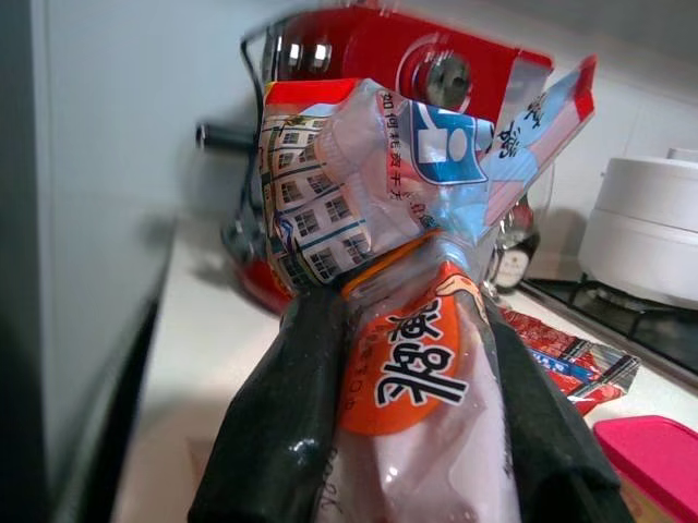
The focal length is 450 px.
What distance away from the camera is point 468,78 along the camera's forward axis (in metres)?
0.385

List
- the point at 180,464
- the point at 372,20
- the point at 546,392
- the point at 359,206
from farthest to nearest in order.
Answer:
the point at 372,20
the point at 180,464
the point at 359,206
the point at 546,392

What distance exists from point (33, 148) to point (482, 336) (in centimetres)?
55.1

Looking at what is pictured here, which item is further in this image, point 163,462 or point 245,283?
point 245,283

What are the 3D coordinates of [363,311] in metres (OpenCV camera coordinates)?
(0.002, 0.008, 0.076)

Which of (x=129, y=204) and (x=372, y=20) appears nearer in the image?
(x=372, y=20)

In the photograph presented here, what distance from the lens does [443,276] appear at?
72 millimetres

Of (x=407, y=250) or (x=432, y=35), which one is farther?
(x=432, y=35)

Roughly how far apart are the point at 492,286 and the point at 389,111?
0.553 m

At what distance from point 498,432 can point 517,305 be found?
0.571 metres

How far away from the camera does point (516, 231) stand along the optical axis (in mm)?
559

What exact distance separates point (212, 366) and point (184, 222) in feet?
0.970

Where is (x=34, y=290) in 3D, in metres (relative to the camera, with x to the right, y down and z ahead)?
(-0.349, 0.031, 0.487)

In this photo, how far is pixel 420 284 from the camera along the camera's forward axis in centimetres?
7.4

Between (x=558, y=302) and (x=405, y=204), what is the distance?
59.7 centimetres

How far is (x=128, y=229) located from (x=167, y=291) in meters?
0.168

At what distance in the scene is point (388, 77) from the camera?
1.205 ft

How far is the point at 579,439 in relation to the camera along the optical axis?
0.058 m

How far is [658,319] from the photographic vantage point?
1.788ft

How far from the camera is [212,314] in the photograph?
38.3 centimetres

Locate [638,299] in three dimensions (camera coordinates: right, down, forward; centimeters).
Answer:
(37.3, 4.8, 57.0)

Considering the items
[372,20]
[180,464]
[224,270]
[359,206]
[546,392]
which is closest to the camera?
[546,392]

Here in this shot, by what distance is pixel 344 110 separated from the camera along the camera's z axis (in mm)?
87
